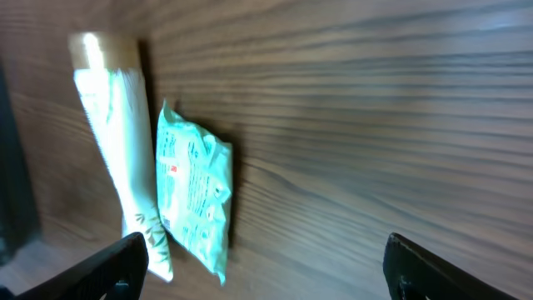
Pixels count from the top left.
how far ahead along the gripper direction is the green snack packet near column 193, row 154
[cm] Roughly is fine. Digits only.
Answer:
10
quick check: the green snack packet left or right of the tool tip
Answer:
left
